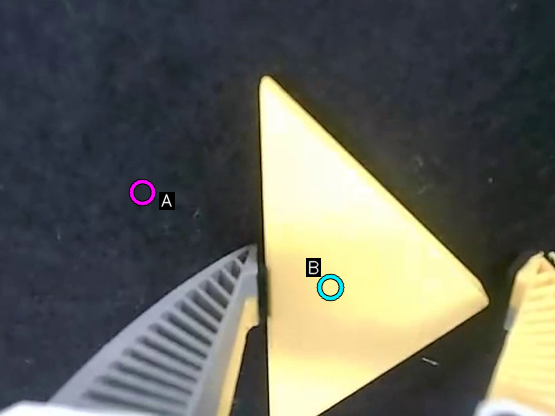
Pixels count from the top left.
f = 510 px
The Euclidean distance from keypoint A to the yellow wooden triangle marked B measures 1.9 inches.
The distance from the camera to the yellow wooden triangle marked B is 4.7 inches.
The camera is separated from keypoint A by 4.6 inches.
